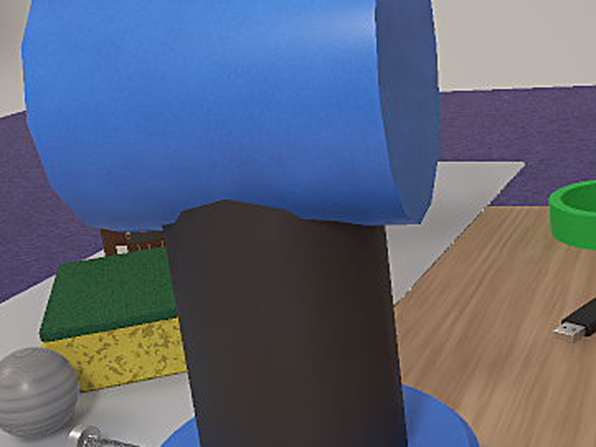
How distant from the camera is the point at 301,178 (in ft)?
0.793

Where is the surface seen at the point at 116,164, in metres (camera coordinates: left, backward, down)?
(0.052, -0.255, -0.017)

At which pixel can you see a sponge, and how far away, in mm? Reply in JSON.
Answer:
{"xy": [114, 319], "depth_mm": 464}

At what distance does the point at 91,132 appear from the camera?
251mm

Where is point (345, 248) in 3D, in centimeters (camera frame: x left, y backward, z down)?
(-1.5, -26.8, 0.8)

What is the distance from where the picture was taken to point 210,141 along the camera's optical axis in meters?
0.242

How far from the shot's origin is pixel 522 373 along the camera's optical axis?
431 millimetres

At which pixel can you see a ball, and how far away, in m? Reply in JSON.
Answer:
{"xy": [32, 393], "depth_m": 0.413}

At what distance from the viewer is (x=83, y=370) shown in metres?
0.468

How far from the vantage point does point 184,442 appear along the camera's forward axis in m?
0.342

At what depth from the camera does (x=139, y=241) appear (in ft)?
1.938

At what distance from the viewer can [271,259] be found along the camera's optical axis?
0.262m

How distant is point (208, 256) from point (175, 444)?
0.108 metres
